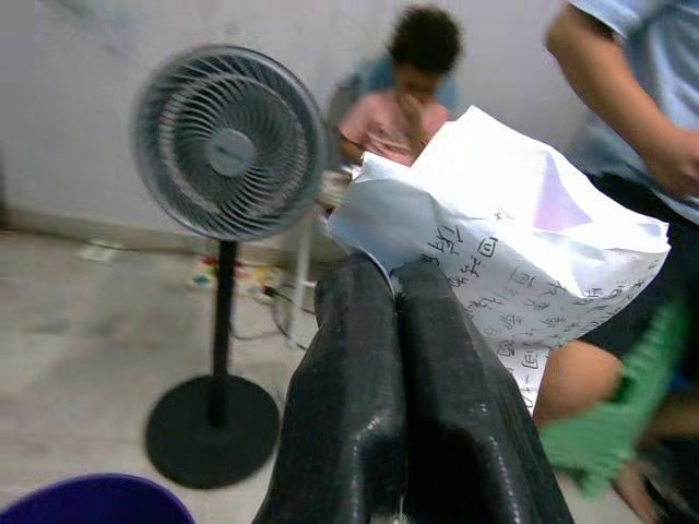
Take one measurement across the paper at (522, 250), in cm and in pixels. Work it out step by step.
Physical size: about 5.8 cm
Opposite edges: (418, 158), (603, 321)
Apparent size = sqrt((603 - 418)^2 + (321 - 158)^2) = 247 px
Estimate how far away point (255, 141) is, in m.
0.593
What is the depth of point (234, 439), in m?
0.944
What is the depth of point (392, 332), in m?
0.067
